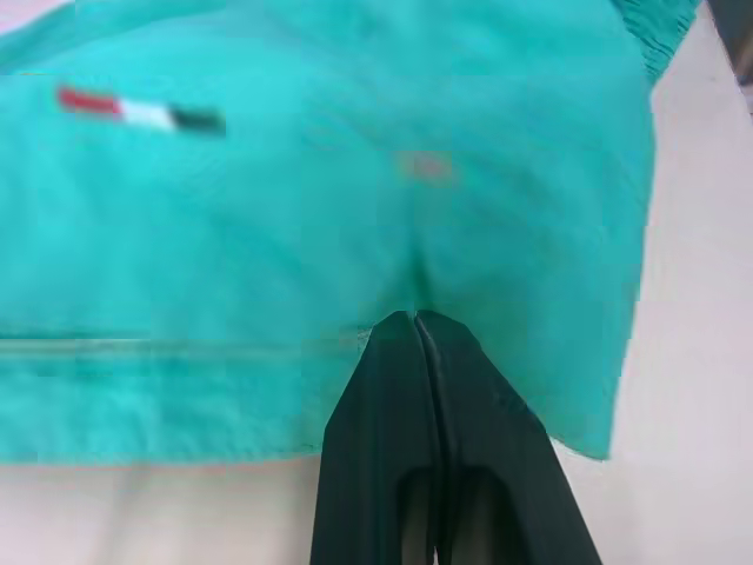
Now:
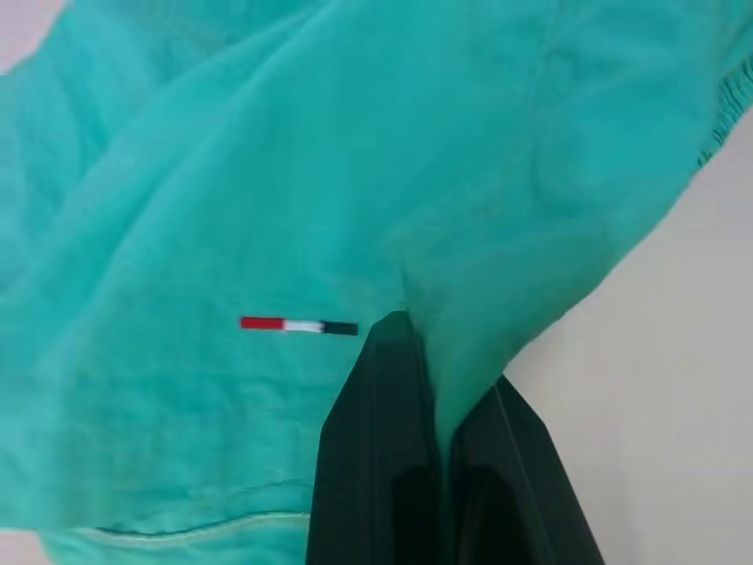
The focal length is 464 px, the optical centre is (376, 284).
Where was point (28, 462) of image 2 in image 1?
out of view
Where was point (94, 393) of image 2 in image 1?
out of view
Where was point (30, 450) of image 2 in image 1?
out of view
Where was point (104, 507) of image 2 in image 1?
out of view
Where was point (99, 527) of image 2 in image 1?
out of view
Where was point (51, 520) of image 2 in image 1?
out of view
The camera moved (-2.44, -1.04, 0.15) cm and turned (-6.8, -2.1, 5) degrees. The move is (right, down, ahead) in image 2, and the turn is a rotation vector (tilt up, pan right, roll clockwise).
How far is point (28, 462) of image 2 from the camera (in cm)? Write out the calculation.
Match in image 1: out of view, so can't triangulate
Depth by eye ≈ 14.8 cm
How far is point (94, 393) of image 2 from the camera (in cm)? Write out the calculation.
Match in image 1: out of view, so can't triangulate
Depth by eye ≈ 14.4 cm
